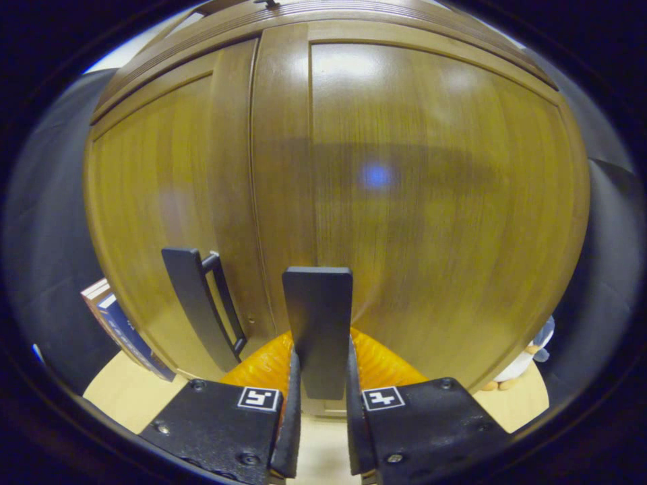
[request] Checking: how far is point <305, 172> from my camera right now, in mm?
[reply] 112mm
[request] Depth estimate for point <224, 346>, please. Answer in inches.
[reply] 5.2in
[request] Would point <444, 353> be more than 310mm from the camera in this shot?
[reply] nope
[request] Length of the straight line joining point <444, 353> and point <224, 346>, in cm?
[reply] 20.1cm
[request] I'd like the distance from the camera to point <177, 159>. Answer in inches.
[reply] 4.6in
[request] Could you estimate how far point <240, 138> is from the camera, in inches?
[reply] 4.3in
